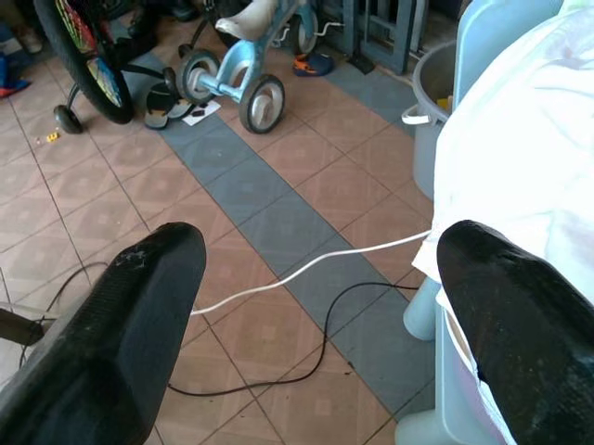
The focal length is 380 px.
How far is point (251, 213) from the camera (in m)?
1.000
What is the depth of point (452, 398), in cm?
44.5
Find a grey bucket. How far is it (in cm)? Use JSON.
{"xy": [433, 71], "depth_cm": 84.9}
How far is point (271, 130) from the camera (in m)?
1.151
